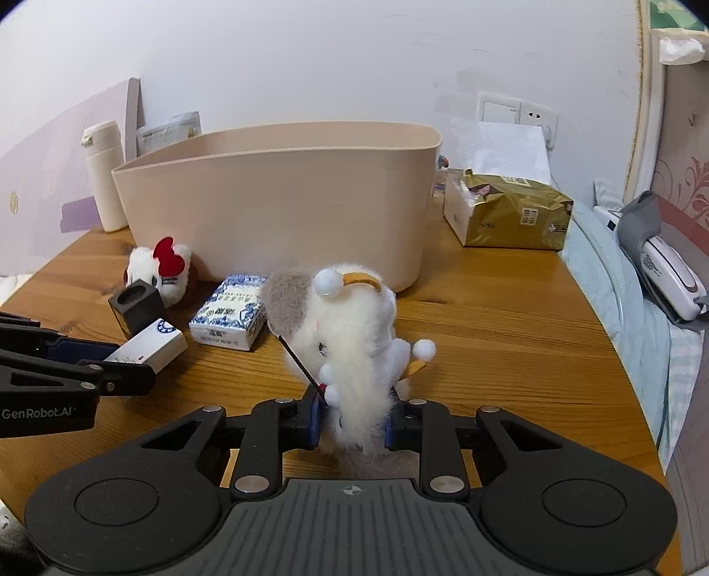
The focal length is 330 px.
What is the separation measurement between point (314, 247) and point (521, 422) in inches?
7.15

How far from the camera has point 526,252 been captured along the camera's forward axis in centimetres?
32.6

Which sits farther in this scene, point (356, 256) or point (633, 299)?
point (633, 299)

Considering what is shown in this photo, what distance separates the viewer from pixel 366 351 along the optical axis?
0.114 m

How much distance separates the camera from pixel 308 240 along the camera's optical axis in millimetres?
224

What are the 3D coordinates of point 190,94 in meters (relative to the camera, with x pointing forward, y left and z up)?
(0.569, 0.367, 0.494)

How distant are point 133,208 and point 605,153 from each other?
83.3 centimetres

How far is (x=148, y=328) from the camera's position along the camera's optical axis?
0.619 feet

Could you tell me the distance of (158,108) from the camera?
0.592 metres

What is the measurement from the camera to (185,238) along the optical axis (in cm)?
23.9

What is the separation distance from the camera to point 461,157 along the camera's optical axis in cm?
33.4

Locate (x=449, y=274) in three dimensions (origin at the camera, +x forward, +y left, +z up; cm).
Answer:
(29.0, -8.8, 3.4)

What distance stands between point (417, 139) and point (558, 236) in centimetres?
19.4

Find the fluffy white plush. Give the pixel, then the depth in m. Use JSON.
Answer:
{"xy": [349, 336], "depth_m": 0.114}

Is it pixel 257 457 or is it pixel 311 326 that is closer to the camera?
pixel 257 457

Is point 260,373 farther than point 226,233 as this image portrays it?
No

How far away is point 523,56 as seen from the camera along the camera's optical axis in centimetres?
43.3

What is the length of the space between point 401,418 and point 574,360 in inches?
7.05
